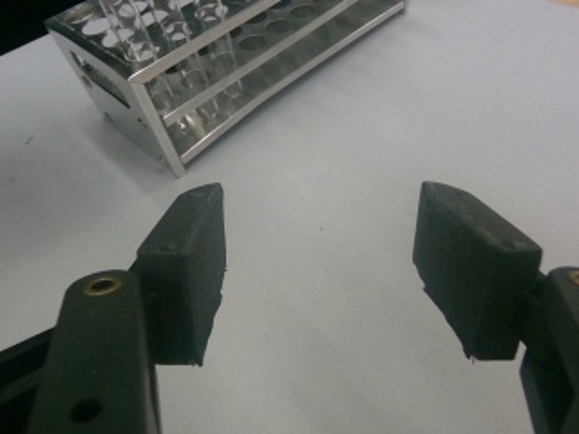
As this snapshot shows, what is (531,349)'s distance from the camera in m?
0.073

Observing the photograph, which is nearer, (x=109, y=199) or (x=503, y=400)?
(x=503, y=400)

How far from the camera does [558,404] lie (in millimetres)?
63

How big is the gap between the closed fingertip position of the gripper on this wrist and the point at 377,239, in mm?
97

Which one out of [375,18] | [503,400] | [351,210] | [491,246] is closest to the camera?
[491,246]

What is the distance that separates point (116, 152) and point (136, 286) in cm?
22.6

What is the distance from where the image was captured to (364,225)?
209mm

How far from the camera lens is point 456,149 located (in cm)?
23.3

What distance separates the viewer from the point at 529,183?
211 millimetres

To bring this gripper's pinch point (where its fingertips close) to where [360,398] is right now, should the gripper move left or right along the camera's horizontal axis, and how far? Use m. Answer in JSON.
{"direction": "right", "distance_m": 0.019}

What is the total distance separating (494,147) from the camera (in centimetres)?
23.0

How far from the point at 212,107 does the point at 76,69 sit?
0.098 metres

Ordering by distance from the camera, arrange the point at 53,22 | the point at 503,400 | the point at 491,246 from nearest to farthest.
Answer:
the point at 491,246, the point at 503,400, the point at 53,22

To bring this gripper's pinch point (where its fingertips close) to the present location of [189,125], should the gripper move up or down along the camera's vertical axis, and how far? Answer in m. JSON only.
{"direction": "up", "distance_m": 0.061}

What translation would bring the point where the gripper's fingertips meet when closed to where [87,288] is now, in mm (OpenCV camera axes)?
(-45, 6, -43)

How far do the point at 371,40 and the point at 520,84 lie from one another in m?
0.115

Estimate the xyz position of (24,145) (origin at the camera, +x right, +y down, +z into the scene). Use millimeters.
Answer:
(-193, -52, 286)

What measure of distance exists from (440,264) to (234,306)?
0.121m

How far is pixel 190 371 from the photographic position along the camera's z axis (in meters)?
0.174

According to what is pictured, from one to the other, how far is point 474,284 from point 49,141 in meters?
0.303

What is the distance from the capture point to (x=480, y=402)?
152 mm

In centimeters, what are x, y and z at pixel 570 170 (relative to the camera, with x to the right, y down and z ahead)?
(15.4, -2.5, 21.2)

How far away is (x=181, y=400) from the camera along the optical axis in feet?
0.550

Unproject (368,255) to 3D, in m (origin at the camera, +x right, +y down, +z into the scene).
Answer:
(0.040, 0.020, 0.198)

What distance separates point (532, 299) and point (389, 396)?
0.102 m

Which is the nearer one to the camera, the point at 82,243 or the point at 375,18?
the point at 82,243

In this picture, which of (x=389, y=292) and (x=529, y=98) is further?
(x=529, y=98)
